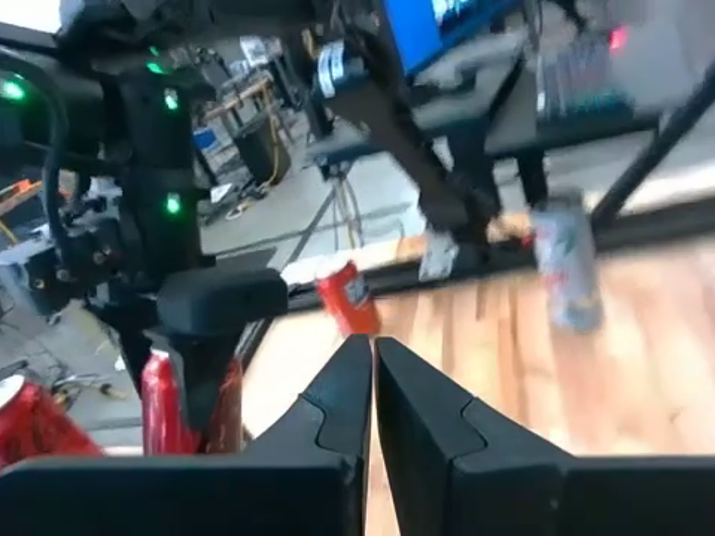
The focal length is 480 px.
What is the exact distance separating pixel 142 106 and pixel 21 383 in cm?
26.6

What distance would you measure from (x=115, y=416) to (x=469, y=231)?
7.473 feet

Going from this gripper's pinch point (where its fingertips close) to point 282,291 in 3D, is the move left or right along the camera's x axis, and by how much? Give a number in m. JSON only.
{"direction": "left", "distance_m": 0.044}

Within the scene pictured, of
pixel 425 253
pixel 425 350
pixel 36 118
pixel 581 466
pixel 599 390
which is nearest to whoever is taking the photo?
pixel 581 466

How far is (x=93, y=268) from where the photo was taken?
0.805 ft

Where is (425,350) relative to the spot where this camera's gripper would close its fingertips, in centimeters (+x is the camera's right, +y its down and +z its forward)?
(8.5, 8.9, 53.0)

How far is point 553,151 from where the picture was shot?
2.970 ft

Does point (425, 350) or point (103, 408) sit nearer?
point (425, 350)

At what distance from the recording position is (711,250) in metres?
0.601

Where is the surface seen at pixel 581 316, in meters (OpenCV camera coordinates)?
(0.251, 0.055, 0.557)

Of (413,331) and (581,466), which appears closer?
(581,466)

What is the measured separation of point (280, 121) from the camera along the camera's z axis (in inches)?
201.82

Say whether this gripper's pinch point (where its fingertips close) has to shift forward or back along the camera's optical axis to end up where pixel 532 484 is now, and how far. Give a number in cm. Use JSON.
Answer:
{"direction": "back", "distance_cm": 6.9}

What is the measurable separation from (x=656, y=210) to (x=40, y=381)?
3.364m

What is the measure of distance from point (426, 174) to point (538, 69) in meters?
0.728

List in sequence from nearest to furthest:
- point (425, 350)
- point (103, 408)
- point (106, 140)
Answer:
point (106, 140)
point (425, 350)
point (103, 408)

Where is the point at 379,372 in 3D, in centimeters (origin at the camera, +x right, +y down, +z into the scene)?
(0.4, 1.9, 8.9)

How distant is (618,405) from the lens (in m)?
0.474

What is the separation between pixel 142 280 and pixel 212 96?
0.131m

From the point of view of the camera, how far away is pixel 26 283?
22.2 centimetres

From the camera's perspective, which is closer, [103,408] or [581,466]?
[581,466]

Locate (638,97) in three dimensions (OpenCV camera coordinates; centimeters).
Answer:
(47.9, -29.2, 85.4)

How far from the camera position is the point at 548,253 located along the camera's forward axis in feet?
1.734

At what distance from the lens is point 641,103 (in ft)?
2.739

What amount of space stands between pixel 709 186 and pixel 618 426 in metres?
0.419

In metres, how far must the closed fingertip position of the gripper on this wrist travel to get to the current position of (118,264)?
0.203

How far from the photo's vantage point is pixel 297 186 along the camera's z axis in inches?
167.21
